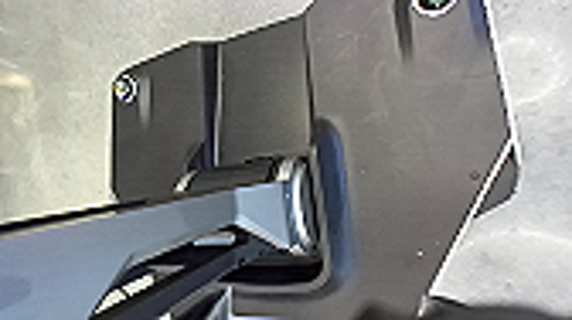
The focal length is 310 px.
[request] please estimate depth for pixel (389, 253)
[reply] approx. 36.9cm
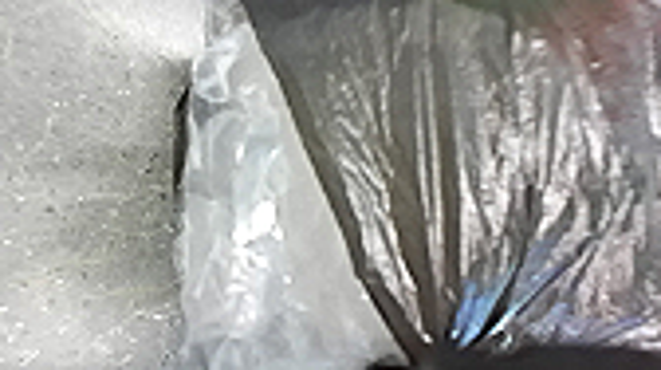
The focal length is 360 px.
[request] please estimate depth for pixel (489, 127)
[reply] approx. 12.9cm
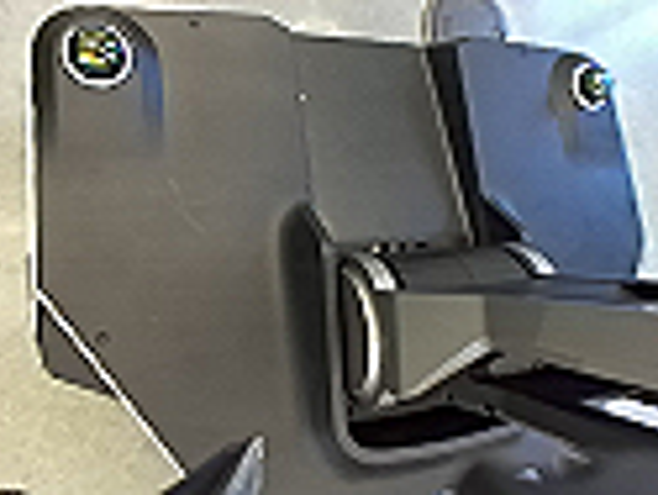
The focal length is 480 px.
[request] please estimate depth for pixel (497, 239)
[reply] approx. 49.9cm
